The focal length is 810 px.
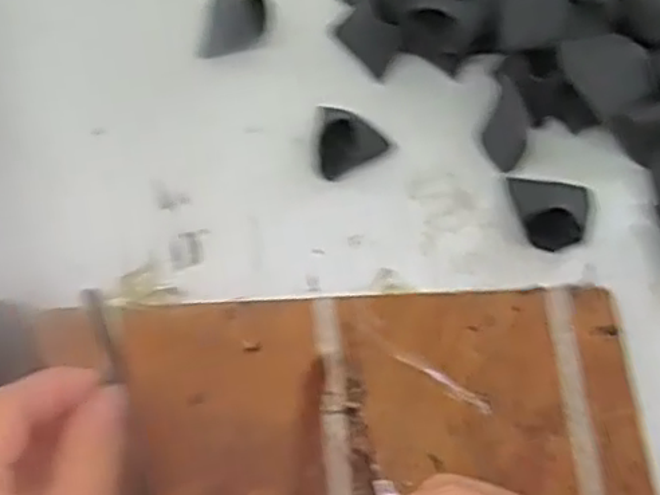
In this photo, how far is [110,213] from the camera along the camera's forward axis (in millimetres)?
403

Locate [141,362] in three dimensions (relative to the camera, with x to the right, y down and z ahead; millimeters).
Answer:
(-86, 52, 361)

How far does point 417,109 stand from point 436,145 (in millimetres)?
23

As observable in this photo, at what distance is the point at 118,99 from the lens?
0.429m

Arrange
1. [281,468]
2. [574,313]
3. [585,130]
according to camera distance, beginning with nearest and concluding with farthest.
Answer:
[281,468], [574,313], [585,130]

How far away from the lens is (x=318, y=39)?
0.445 m

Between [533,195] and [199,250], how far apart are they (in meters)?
0.169

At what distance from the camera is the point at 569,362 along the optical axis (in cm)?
38.5

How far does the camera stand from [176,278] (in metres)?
0.394

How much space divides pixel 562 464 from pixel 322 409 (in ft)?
0.347

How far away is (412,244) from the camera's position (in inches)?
16.26

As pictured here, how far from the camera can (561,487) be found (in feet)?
1.204

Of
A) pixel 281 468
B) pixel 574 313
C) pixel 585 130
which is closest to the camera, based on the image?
pixel 281 468

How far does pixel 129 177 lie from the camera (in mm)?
411

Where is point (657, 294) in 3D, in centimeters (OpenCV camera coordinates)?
(15.5, 2.2, 41.1)

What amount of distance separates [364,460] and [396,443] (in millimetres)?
16

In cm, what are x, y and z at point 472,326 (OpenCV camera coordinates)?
(6.4, 3.6, 38.6)

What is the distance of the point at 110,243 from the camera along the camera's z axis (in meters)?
0.396

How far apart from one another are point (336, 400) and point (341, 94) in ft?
0.545

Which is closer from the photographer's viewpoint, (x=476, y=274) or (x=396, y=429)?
(x=396, y=429)

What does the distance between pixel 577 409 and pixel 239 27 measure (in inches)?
10.17

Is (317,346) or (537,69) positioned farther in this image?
(537,69)

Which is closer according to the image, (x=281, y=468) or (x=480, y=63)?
(x=281, y=468)
